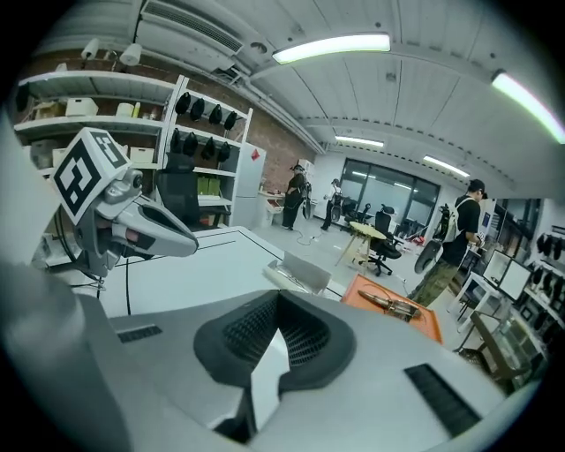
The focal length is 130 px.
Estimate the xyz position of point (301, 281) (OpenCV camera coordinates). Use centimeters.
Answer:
(5.7, 16.7, 36.9)

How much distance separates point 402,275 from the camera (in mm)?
2040

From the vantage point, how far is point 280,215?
3305 millimetres

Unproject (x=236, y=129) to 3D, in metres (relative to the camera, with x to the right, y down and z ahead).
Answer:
(-0.858, -1.775, 2.100)

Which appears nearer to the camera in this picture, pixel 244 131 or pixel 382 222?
pixel 244 131

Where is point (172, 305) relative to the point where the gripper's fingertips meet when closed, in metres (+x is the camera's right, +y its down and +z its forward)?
(-0.210, 0.107, 0.088)

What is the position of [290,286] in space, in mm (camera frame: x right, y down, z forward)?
(19, 152, 307)

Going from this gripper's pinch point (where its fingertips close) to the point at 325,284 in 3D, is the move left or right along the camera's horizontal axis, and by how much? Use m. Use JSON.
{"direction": "right", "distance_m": 0.122}

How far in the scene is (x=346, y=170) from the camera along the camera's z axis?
14.993 ft

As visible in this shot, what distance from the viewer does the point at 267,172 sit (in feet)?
10.41

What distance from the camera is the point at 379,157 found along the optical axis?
3.75m

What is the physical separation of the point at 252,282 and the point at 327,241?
2.96 meters

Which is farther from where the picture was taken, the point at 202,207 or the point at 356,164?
the point at 356,164

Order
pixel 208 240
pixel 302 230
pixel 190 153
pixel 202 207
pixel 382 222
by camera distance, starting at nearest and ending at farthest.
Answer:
pixel 208 240
pixel 190 153
pixel 202 207
pixel 382 222
pixel 302 230

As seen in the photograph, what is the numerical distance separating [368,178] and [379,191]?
0.58m

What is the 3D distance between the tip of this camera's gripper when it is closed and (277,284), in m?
0.25

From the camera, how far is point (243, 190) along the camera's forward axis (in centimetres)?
209.4

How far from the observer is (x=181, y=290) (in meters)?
0.23

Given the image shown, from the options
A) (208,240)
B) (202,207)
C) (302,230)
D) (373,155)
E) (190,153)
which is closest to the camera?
(208,240)

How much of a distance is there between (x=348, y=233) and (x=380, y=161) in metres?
2.79

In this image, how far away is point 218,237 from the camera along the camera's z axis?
0.50 meters

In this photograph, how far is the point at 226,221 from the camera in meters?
2.15

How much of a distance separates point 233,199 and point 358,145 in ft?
14.47

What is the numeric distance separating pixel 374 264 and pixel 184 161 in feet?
11.15

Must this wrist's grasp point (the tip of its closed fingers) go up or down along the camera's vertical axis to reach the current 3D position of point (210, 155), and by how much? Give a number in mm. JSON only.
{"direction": "up", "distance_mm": 872}

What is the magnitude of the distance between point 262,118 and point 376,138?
305.1cm

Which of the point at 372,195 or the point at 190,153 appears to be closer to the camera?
the point at 190,153
